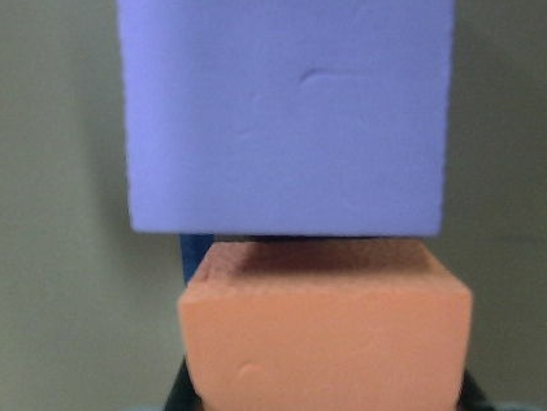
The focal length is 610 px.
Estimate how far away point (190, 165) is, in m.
0.112
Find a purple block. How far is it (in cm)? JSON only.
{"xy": [286, 38], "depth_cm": 10.5}
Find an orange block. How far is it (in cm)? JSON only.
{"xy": [326, 344], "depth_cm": 11.8}
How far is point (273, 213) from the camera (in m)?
0.112
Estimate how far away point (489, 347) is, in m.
0.188
